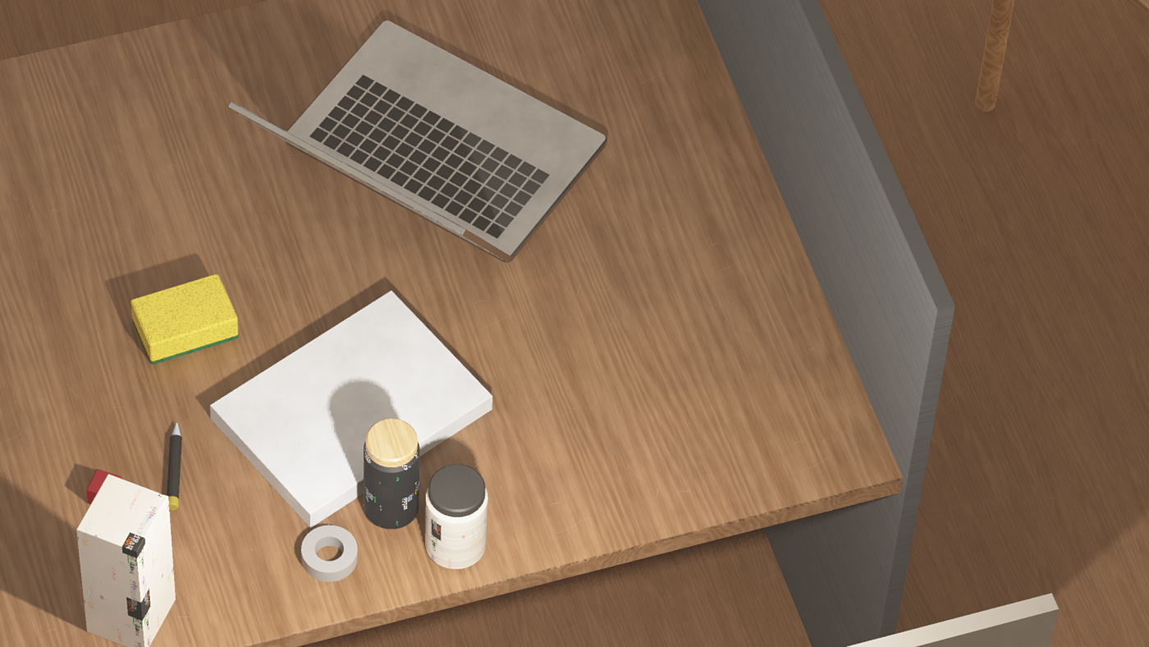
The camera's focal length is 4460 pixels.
point (931, 447) observed depth: 5.76m.
the sponge located at (185, 318) distance from lens: 5.03m.
the sponge located at (185, 318) distance from the box located at (341, 400): 0.21m.
the laptop located at (444, 140)–point (992, 541) distance: 0.96m.
the box located at (341, 400) observed depth: 4.99m.
